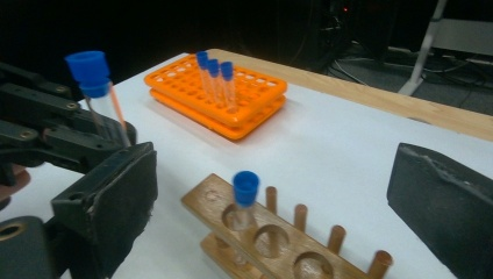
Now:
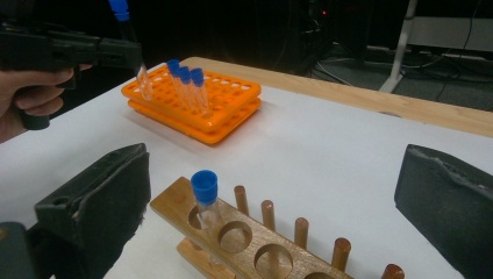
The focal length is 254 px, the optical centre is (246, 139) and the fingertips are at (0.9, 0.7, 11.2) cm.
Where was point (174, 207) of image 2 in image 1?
[206, 204]
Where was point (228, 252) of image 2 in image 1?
[264, 257]
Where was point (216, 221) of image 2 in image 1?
[251, 223]
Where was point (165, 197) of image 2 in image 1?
[196, 193]
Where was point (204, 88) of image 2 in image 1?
[232, 83]
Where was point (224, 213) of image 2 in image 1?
[260, 215]
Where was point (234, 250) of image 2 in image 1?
[266, 254]
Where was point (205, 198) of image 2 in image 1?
[244, 199]
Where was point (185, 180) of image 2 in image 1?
[215, 177]
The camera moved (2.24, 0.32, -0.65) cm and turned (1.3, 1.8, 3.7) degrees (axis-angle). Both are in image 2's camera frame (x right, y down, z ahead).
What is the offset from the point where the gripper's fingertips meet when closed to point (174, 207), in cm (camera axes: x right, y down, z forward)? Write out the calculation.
In image 1: (206, 204)
Lens distortion: small
Without the rotation = (206, 204) rotated by (-1.3, -1.8, -3.7) degrees = (202, 213)
Disparity in x = 202 - 174 = 28 px
Pixels from centre = 202 - 246 = -44 px
Depth = (focal length · move right - pixels from centre · move ahead) / disparity = (254 · 2.24 - (-44) · (-0.65)) / 28 = (568.96 - 28.6) / 28 = 540.36 / 28 = 19.3 cm
Right of the camera = (x - centre x) · depth / focal length = (174 - 246) · 19.3 / 254 = -5.5 cm
Down from the camera = (y - centre y) · depth / focal length = (207 - 139) · 19.3 / 254 = 5.2 cm
Offset = (right, down, depth) - fingertips = (-5.5, 5.2, 19.3) - (0.9, 0.7, 11.2) = (-6.4, 4.5, 8.1) cm
If I closed now, would that point be between the fingertips? no
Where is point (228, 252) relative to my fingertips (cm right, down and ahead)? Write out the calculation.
In image 1: (264, 257)
Lens distortion: small
Without the rotation = (264, 257) rotated by (-1.3, -1.8, -3.7) degrees = (264, 263)
Disparity in x = 264 - 228 = 36 px
Pixels from centre = 264 - 246 = 18 px
Depth = (focal length · move right - pixels from centre · move ahead) / disparity = (254 · 2.24 - 18 · (-0.65)) / 36 = (568.96 - (-11.7)) / 36 = 580.66 / 36 = 16.1 cm
Right of the camera = (x - centre x) · depth / focal length = (228 - 246) · 16.1 / 254 = -1.1 cm
Down from the camera = (y - centre y) · depth / focal length = (252 - 139) · 16.1 / 254 = 7.2 cm
Offset = (right, down, depth) - fingertips = (-1.1, 7.2, 16.1) - (0.9, 0.7, 11.2) = (-2.0, 6.5, 4.9) cm
If I closed now, would that point be between the fingertips? no
